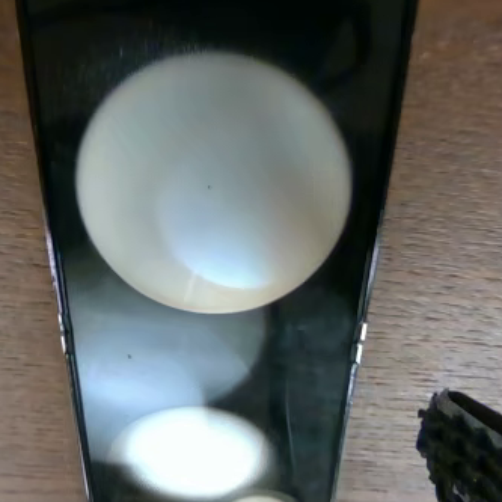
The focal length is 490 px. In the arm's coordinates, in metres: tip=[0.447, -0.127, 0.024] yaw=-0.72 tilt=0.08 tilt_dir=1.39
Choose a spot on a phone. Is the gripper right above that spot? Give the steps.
Phone: pixel (183, 374)
Where the gripper would land: (209, 343)
Error right in the picture ≈ -0.006 m
Error up in the picture ≈ -0.010 m
Picture right, in the arm's axes = (cos(yaw), sin(yaw)) = (cos(-0.72), sin(-0.72)) = (0.752, -0.659)
Picture up, in the arm's axes = (-sin(yaw), cos(yaw)) = (0.659, 0.752)
Move = error right × picture right + error up × picture up = -0.006 × (0.752, -0.659) + (-0.010) × (0.659, 0.752) = (-0.011, -0.004) m
Goal = tip + move = (0.447, -0.127) + (-0.011, -0.004) = (0.436, -0.131) m
Length of the move = √((-0.011)² + (-0.004)²) = 0.012 m
Lined up (within 0.02 m)? 0.012 < 0.02, so yes
